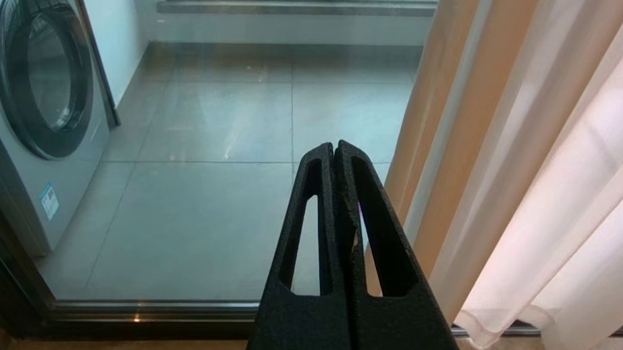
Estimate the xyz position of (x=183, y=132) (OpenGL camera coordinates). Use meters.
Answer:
(-0.508, 0.166, -1.684)

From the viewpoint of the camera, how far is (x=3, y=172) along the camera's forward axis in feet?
3.203

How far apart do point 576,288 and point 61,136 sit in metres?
1.406

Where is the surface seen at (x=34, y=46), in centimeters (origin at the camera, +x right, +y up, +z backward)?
(-72.9, 33.8, -109.9)

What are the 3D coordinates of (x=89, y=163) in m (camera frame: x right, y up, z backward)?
(-0.748, 0.038, -1.420)

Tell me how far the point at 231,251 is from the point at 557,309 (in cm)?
88.8

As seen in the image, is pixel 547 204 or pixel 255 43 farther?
pixel 255 43

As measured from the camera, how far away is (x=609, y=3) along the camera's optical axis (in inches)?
16.11

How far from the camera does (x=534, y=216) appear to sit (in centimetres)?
78.8

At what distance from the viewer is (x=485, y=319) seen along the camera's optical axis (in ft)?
3.409

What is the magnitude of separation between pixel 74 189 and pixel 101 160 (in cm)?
24.0

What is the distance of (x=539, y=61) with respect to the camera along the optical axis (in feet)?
1.399

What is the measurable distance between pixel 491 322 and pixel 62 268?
46.80 inches

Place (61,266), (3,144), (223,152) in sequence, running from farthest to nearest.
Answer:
(223,152) > (61,266) > (3,144)

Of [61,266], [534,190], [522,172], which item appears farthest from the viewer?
[61,266]

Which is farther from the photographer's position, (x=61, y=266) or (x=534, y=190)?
(x=61, y=266)

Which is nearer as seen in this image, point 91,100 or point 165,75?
point 91,100

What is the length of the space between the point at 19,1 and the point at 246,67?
1.059 m

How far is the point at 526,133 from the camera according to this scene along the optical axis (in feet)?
1.609

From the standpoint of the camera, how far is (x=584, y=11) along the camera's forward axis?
39.3cm

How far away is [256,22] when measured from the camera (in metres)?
2.018

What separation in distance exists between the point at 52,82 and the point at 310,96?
100.0 cm

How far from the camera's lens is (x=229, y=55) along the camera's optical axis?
2.064 m
